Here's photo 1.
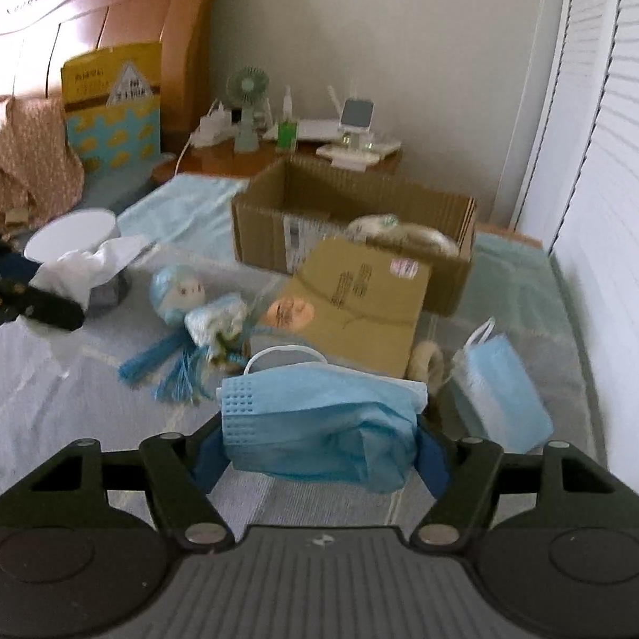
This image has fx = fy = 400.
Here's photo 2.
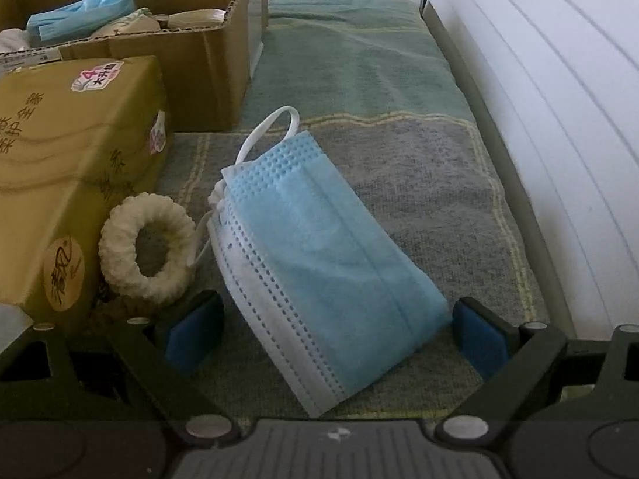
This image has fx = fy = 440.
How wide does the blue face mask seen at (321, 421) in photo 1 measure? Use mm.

About 39mm.

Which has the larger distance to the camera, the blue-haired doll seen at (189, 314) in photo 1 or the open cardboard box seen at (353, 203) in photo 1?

It would be the open cardboard box.

